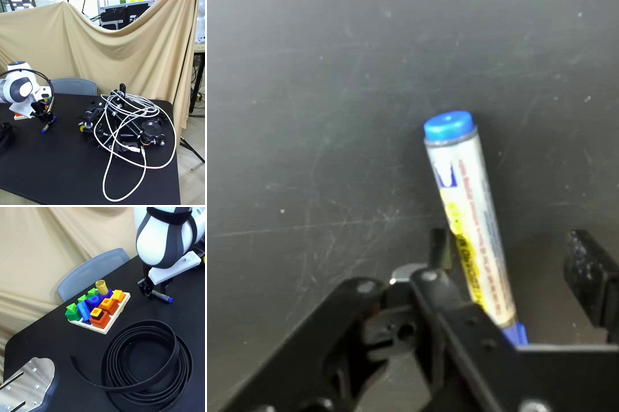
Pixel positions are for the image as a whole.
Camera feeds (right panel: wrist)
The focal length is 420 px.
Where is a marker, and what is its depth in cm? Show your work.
Location: (472, 220)
Edge pixels: (448, 227), (495, 216)
Size in the image = √((495 − 448)² + (227 − 216)²) = 48 px
Real size ≈ 1.8 cm
Distance = focal length × real size / size in the image = 420 × 1.8 / 48 = 15.8 cm
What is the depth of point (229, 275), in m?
0.177
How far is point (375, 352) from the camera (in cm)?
11.7
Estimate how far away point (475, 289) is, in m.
0.167
